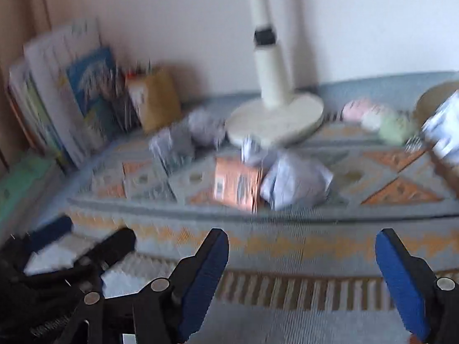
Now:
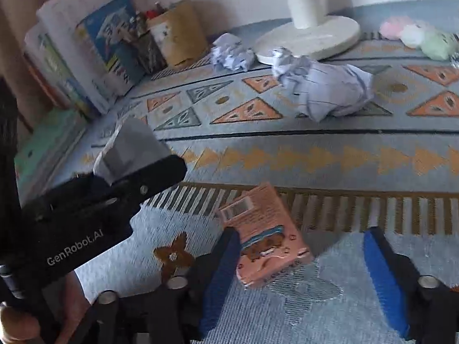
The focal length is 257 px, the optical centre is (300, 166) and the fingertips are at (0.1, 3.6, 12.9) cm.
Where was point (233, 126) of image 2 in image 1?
[206, 207]
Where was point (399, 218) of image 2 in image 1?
[350, 298]
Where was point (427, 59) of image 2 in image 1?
[383, 145]
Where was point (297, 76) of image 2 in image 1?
[263, 166]
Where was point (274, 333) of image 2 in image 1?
out of view
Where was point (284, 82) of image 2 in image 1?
[252, 169]
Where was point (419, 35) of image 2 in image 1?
[377, 121]
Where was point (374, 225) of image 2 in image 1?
[330, 304]
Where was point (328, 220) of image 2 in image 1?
[292, 300]
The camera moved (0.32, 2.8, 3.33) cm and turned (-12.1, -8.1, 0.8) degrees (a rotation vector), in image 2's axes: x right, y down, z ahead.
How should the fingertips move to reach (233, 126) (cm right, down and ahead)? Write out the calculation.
Match in image 1: (206, 207)
Lens distortion: too large to triangulate
Estimated depth ≈ 24.8 cm
Right of the camera ≈ -6.7 cm
Down from the camera ≈ -4.0 cm
From the fingertips = (right, down, depth) - fingertips = (-6.7, -4.0, 24.8) - (0.1, 3.6, 12.9) = (-6.8, -7.6, 11.9) cm
If I closed now, would that point be between the fingertips? no
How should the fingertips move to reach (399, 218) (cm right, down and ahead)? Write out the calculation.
Match in image 1: (350, 298)
Lens distortion: too large to triangulate
Estimated depth ≈ 14.4 cm
Right of the camera ≈ 5.9 cm
Down from the camera ≈ 3.1 cm
From the fingertips = (right, down, depth) - fingertips = (5.9, 3.1, 14.4) - (0.1, 3.6, 12.9) = (5.8, -0.5, 1.5) cm
If I closed now, would that point be between the fingertips? no
